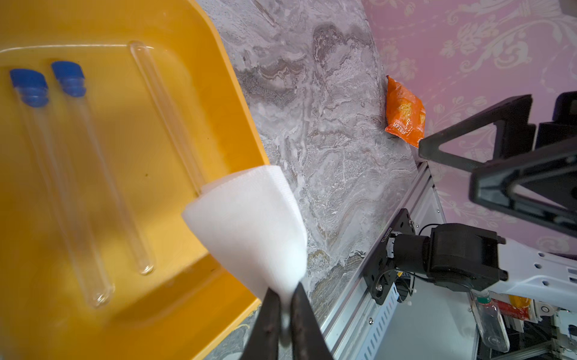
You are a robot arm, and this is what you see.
[request] From where the camera stands, is the spot at pixel x=98, y=321 or the spot at pixel x=101, y=31 closer?
[A] the spot at pixel x=98, y=321
[B] the spot at pixel x=101, y=31
[reply] A
[request] i need the depth for the spot at pixel x=456, y=208
[A] 39.3 cm
[B] 58.7 cm
[C] 26.4 cm
[D] 17.7 cm
[reply] B
[request] Camera-wise, the spot at pixel x=440, y=209 or the spot at pixel x=326, y=228, which is closer?
[A] the spot at pixel x=326, y=228
[B] the spot at pixel x=440, y=209
[reply] A
[request] Of the spot at pixel x=75, y=255 and the spot at pixel x=193, y=88, which is a longer way from the camera?
[A] the spot at pixel x=193, y=88
[B] the spot at pixel x=75, y=255
[reply] A
